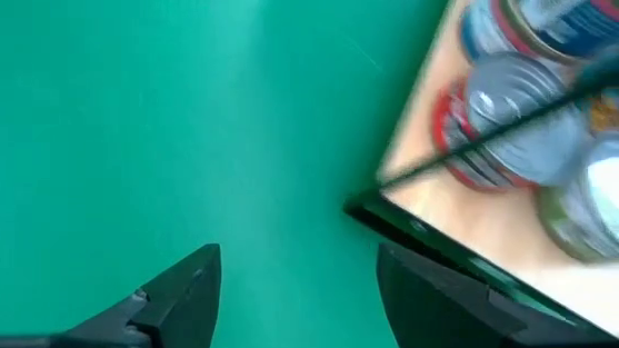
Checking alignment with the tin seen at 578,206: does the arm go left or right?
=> Right.
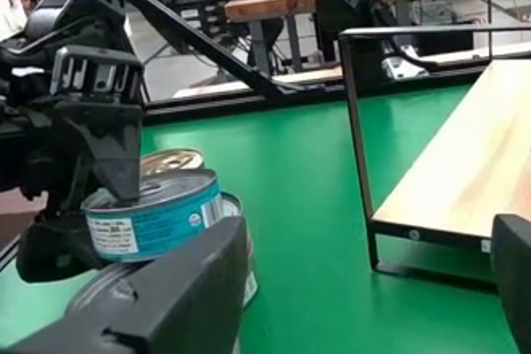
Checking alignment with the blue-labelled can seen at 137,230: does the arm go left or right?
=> Left.
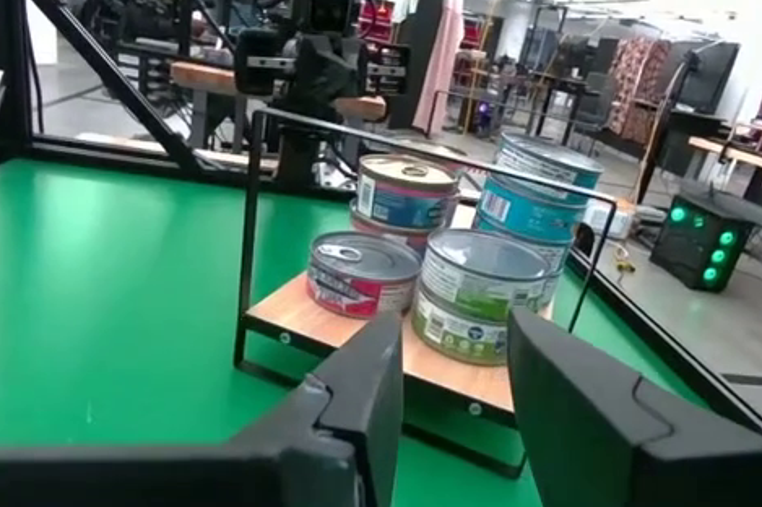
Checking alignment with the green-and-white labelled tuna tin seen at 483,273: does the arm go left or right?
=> Right.
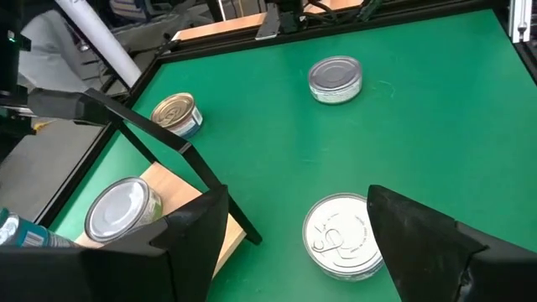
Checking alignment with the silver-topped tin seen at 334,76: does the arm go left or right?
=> Right.
